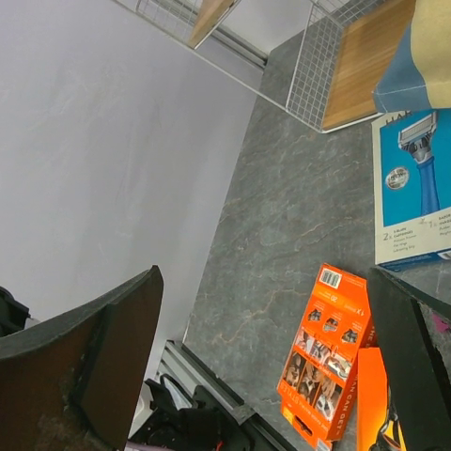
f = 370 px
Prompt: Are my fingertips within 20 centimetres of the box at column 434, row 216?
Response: No.

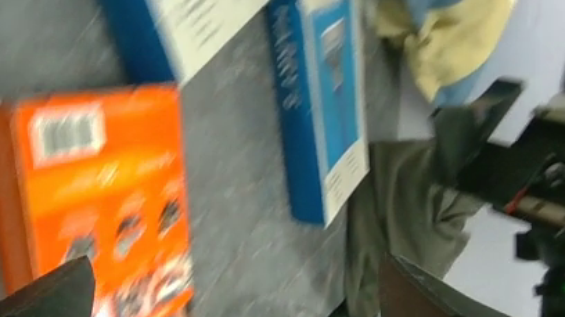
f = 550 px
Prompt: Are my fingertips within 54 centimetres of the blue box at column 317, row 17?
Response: Yes.

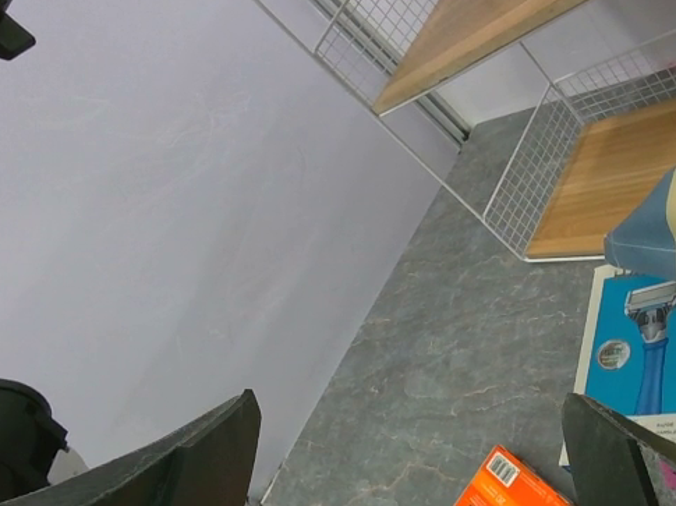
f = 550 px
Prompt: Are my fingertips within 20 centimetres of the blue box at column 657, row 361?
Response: No.

